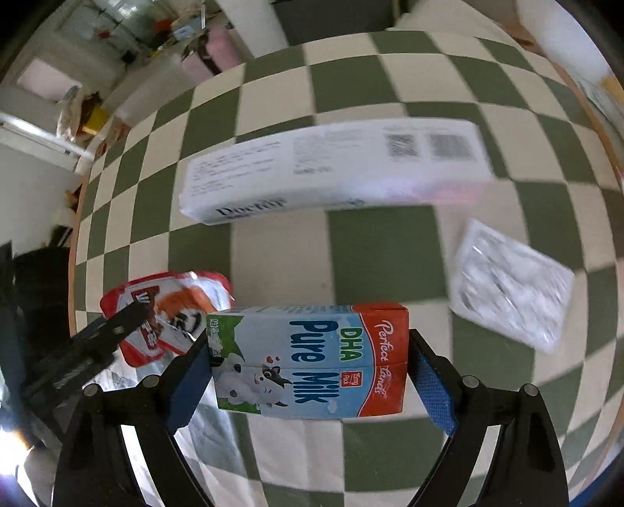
Of point <388, 445> and point <205, 419>, which is a longer way from the camera?
1: point <205, 419>
2: point <388, 445>
1
Find which of point <328, 341> and point <417, 232> lies farther from the camera.
1: point <328, 341>
2: point <417, 232>
2
Can you measure point <417, 232> to point <353, 277>?
1: 10.1 in
2: 2.2 in
3: 6.0 in
4: 3.6 in
2
Please tell me whether point <228, 394> or point <353, 277> is farther from the camera.
1: point <353, 277>
2: point <228, 394>
1
Is the camera more than 3 in away from point <221, 385>?
1: No
2: Yes
2
how far is point <328, 341> from point <388, 445> in real life
1: 4.9 in
2: 3.0 in
1
Estimate the real-world distance between point <205, 419> and point <228, 394>.
1: 4.9 in
2: 10.5 in
1
